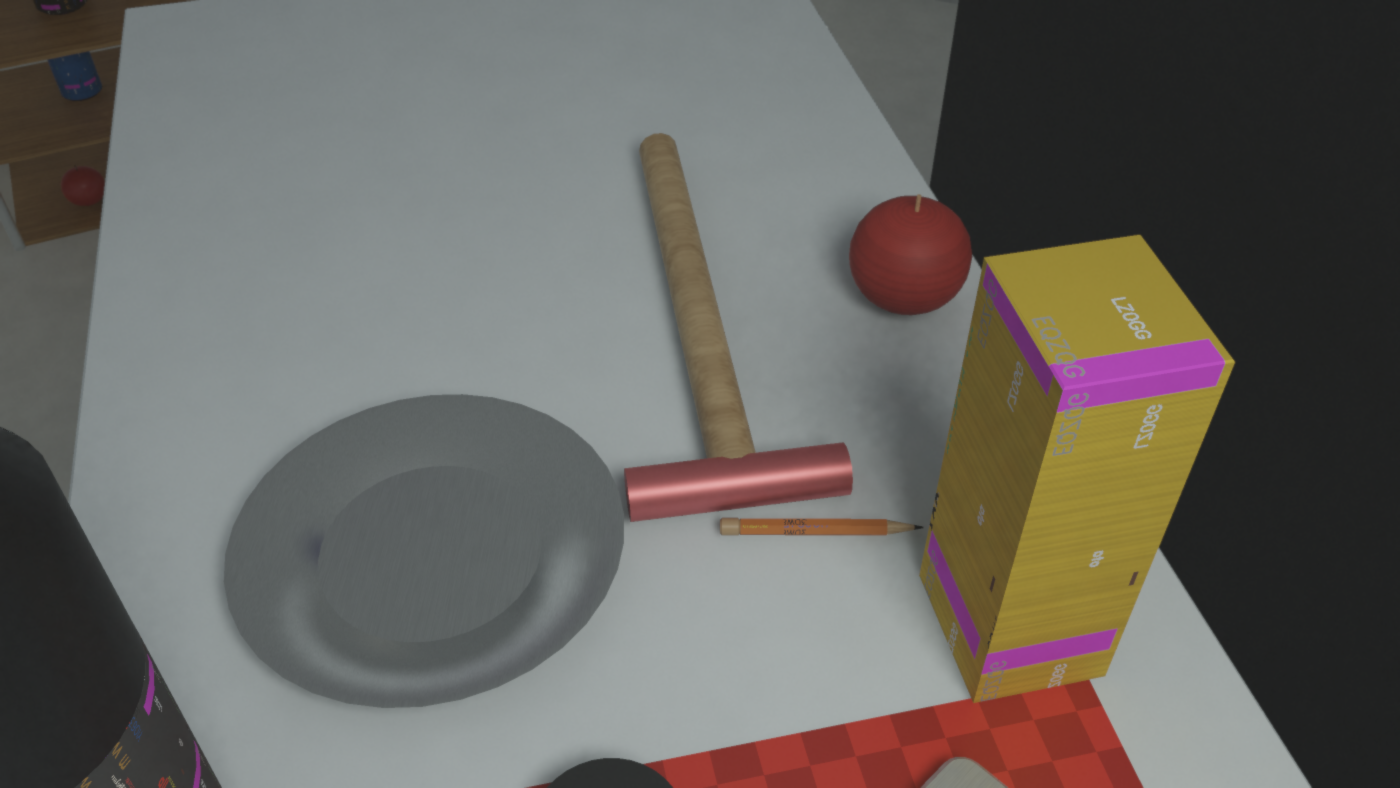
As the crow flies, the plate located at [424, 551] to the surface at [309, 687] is 9 centimetres.
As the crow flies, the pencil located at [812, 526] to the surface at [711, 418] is 8 centimetres.
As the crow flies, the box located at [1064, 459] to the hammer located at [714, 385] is 25 centimetres.
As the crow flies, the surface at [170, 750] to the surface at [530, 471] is 26 centimetres.
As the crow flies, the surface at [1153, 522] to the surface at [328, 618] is 36 centimetres.
